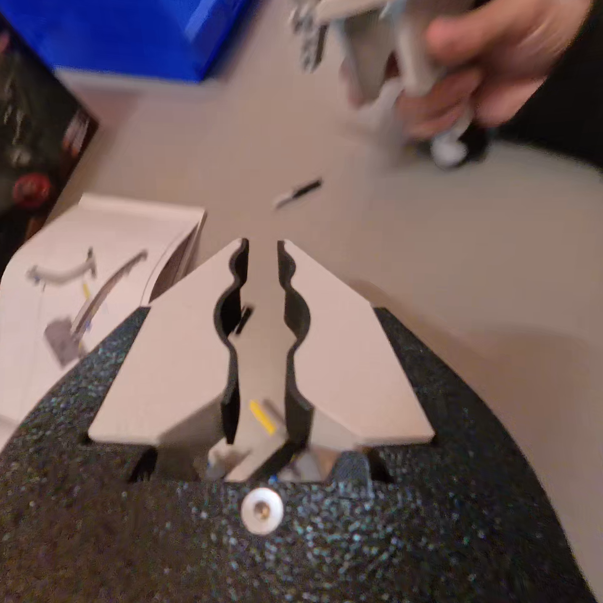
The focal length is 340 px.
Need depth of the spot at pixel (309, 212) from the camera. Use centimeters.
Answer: 25.9 centimeters
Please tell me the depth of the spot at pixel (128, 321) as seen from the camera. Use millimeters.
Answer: 87 millimeters
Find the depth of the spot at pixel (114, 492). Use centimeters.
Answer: 5.4 centimeters
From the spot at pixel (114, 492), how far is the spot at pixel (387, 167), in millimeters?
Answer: 266 millimeters
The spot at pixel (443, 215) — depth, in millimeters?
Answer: 246 millimeters
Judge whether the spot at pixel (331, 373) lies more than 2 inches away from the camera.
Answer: yes
